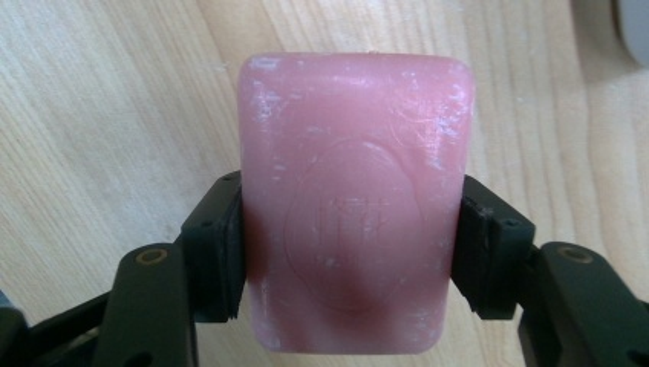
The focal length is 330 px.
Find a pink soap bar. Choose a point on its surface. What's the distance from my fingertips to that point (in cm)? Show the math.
Where the fingertips would meet: pixel (350, 202), depth ~ 11.2 cm
Pink soap bar: pixel (354, 120), depth ~ 6.2 cm
Forward = object depth - fingertip depth = 6.2 - 11.2 = -5.0 cm
Right of the fingertips ~ -0.3 cm
Down from the fingertips ~ -1.8 cm
Total distance = sqrt(forward**2 + right**2 + down**2) = sqrt((-5.0)**2 + (-0.3)**2 + (-1.8)**2) = 5.3 cm
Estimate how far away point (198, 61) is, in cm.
11.4
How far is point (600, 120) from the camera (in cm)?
12.8
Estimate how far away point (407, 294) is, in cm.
7.2
